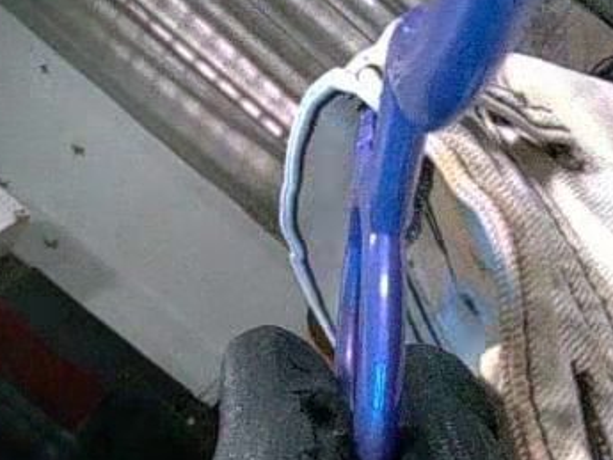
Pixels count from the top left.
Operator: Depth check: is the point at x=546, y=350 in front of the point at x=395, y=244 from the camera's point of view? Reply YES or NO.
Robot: NO
